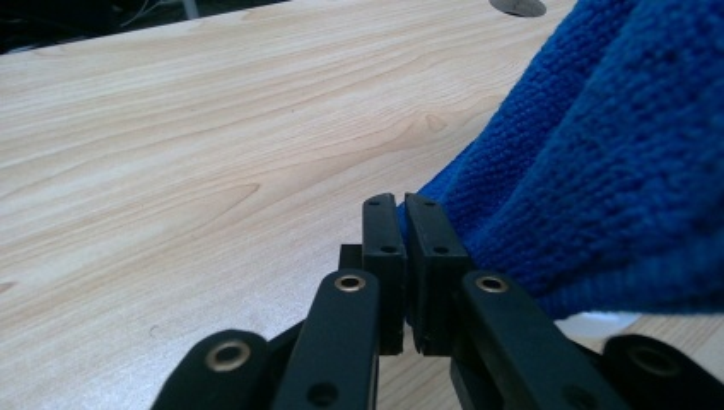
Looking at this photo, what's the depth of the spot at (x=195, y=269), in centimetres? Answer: 14.8 cm
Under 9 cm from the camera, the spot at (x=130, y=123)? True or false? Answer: false
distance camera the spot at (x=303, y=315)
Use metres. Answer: 0.139 m
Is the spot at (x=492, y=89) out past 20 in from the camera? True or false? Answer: false
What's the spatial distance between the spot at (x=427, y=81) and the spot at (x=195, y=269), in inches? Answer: 7.0 in
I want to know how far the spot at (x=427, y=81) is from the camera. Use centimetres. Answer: 24.0 cm
